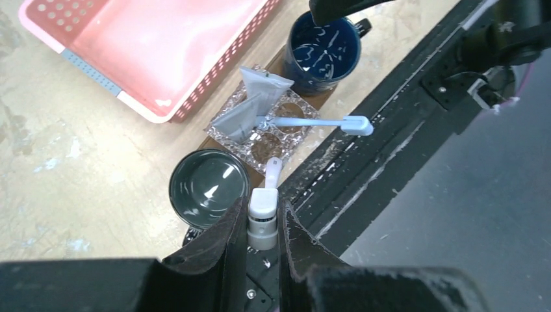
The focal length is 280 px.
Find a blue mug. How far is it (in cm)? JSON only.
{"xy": [324, 47], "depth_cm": 39.2}
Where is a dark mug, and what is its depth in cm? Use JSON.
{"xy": [209, 179], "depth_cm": 38.2}
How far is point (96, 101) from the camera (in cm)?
40.6
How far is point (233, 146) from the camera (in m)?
0.321
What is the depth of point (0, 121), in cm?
39.0
